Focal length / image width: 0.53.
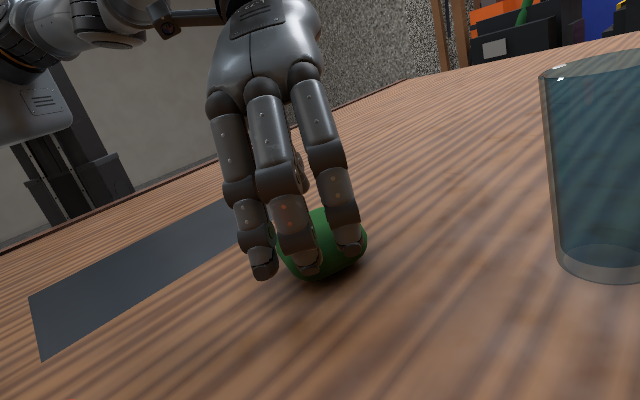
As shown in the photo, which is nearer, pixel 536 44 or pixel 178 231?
pixel 178 231

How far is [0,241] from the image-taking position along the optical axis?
512.2 centimetres

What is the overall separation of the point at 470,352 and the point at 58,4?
0.68 meters

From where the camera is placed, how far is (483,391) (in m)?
0.12

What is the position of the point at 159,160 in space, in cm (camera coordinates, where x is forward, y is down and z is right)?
(654.2, -74.4, -302.4)

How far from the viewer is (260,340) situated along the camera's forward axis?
0.592ft

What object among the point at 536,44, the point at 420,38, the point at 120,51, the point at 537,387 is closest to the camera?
the point at 537,387

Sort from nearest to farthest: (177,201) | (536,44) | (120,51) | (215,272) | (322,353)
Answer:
(322,353) < (215,272) < (177,201) < (536,44) < (120,51)

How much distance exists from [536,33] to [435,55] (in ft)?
12.49

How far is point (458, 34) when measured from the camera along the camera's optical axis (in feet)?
14.81

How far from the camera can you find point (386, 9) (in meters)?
5.50

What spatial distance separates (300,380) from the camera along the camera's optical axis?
0.15 metres

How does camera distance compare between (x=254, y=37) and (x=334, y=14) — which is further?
(x=334, y=14)

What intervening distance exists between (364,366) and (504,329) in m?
0.06

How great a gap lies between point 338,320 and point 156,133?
7.12m

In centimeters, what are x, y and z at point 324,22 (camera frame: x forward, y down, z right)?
(642.6, -328.4, 8.3)

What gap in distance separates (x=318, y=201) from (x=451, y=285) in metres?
0.18

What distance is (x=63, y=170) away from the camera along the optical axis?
36.00 inches

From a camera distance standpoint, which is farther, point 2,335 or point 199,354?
point 2,335

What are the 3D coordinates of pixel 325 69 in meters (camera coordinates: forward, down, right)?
(6.907, -2.596, 0.109)

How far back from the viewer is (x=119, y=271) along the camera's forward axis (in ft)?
1.06

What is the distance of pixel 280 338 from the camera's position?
177 mm

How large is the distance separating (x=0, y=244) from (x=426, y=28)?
6979 millimetres
